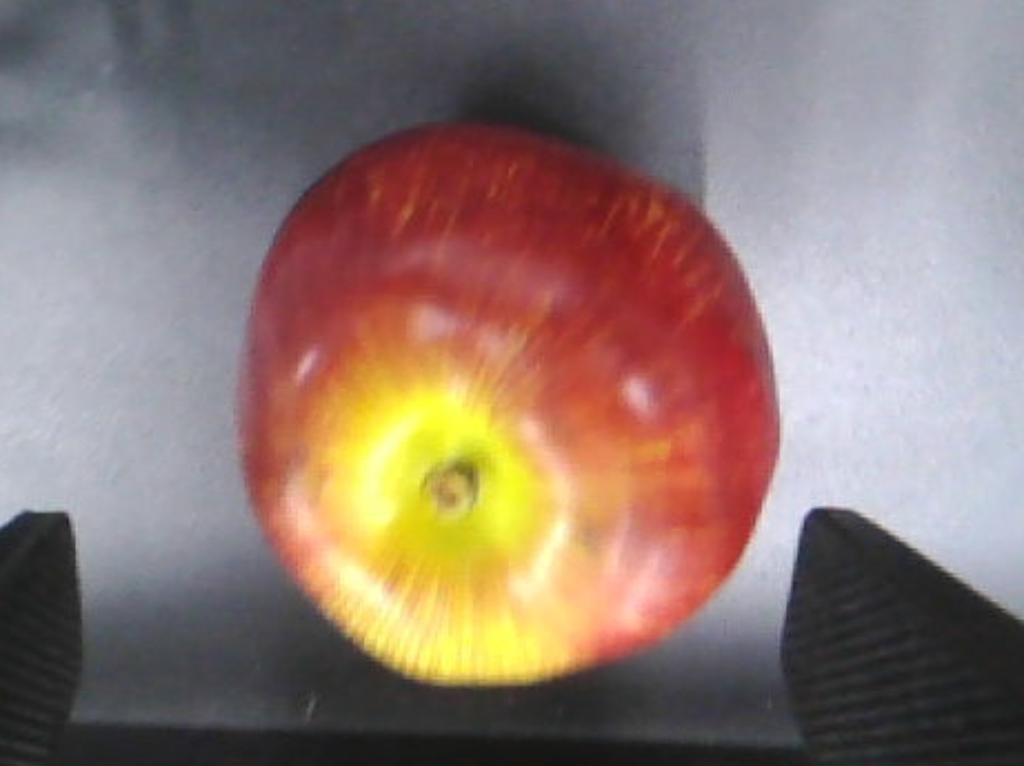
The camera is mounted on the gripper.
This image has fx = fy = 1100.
[INFO] the apple at (509, 409) width across: 6.9 cm
